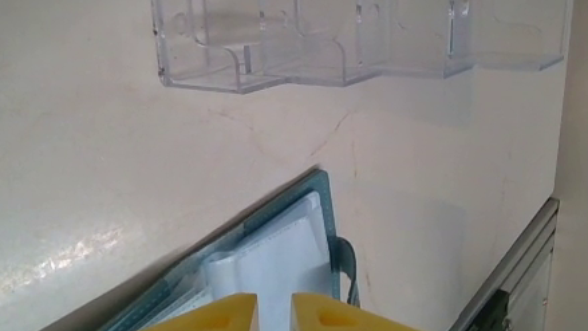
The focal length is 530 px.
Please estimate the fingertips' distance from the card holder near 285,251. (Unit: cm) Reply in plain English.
Straight-line range from the fingertips to the card holder near 285,251: 14.0cm.

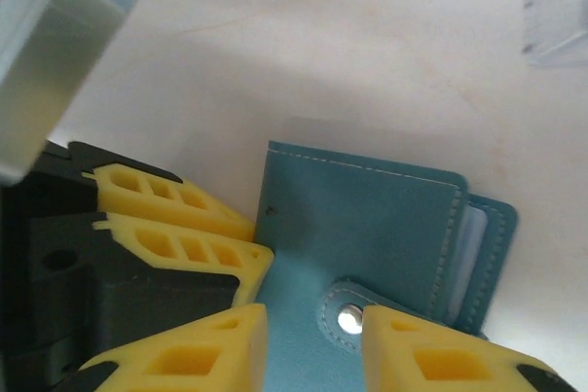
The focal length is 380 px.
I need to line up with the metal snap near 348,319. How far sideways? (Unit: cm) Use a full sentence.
To be in line with the metal snap near 348,319, the fingertips should slide 1.1cm to the right.

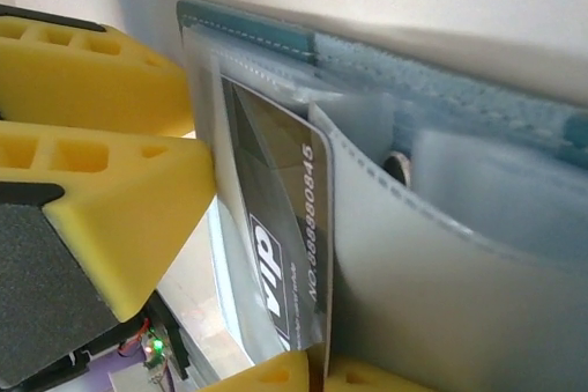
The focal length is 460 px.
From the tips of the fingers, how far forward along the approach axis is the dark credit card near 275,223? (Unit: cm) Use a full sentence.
In the gripper's forward direction, the gap from the tips to the dark credit card near 275,223 measures 0.9cm.

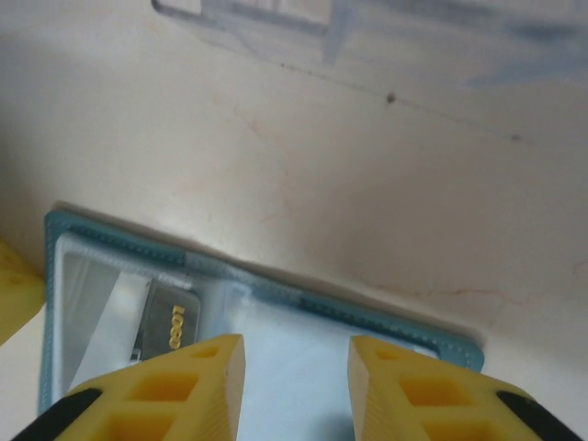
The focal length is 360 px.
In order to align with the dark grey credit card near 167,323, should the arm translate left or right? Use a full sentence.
To line up with the dark grey credit card near 167,323, the gripper must shift left.

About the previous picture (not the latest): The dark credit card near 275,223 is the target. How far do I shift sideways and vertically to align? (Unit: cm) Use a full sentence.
Before approaching the dark credit card near 275,223, the arm must first move 0.9cm to the left and 3.0cm up.

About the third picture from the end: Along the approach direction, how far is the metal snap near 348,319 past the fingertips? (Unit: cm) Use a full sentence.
The forward offset of the metal snap near 348,319 from the gripper's fingertips along the tool axis is 2.3cm.

